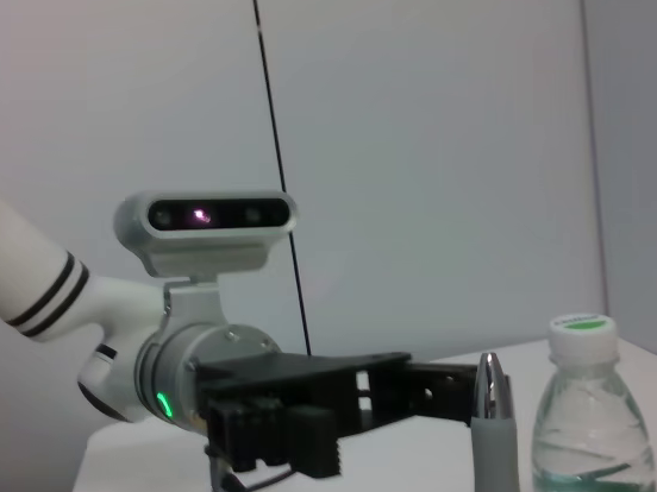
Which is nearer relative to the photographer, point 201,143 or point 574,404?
point 574,404

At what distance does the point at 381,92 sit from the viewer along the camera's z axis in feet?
2.609

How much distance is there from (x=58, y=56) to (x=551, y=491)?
0.640 metres

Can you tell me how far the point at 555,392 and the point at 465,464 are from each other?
249 millimetres

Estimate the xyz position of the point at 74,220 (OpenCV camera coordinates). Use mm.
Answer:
(-275, -28, 783)

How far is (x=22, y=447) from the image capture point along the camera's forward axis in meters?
0.775

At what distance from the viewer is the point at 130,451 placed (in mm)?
693

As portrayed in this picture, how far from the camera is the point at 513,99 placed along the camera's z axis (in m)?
0.805

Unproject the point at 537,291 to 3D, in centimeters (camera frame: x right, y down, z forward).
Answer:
(24.4, 5.4, 84.5)

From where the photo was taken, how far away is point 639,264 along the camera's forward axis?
768mm

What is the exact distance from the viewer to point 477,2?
0.784m

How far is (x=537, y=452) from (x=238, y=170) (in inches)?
20.01

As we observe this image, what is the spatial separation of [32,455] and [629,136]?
0.714 meters

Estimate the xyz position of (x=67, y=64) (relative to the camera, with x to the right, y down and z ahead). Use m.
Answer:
(-0.272, -0.189, 0.758)

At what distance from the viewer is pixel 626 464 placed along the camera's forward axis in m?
0.348

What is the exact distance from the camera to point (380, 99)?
79.7cm

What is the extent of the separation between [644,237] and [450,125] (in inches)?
9.22

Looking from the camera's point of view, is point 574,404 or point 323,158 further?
point 323,158

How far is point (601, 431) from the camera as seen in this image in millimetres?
350

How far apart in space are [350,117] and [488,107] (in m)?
0.153

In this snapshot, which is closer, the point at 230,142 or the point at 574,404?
the point at 574,404
